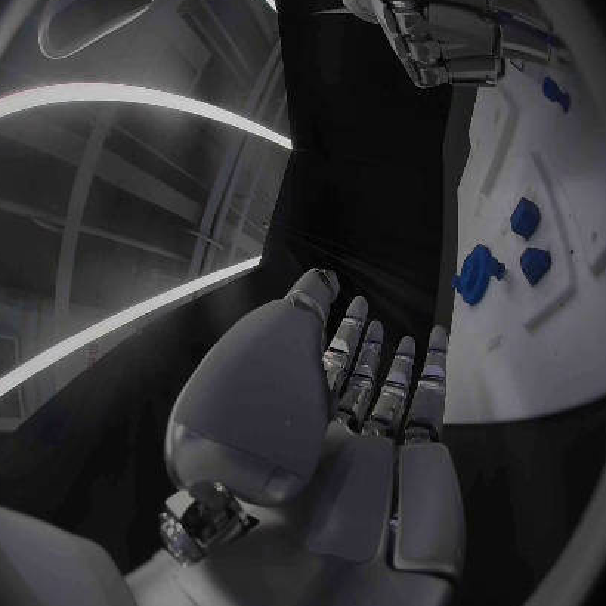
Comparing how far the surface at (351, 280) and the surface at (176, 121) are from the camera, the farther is the surface at (176, 121).
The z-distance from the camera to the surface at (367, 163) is 46.4 inches.
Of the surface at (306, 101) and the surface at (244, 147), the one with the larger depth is the surface at (244, 147).
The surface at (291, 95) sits 41.7 inches from the camera.
